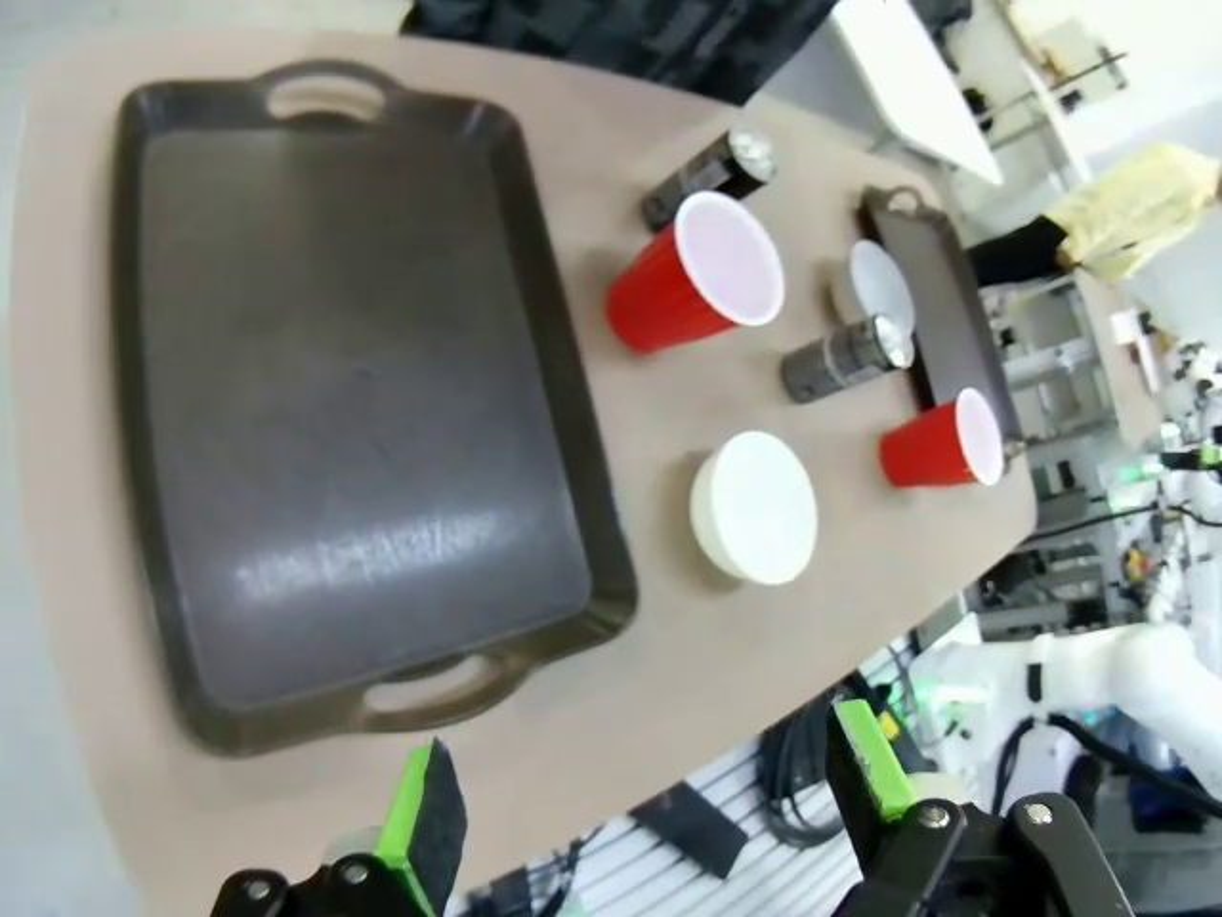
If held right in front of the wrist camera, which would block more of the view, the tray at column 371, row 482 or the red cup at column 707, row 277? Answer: the tray
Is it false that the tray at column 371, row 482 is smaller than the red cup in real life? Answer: yes
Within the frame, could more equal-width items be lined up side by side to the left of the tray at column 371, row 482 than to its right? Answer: no
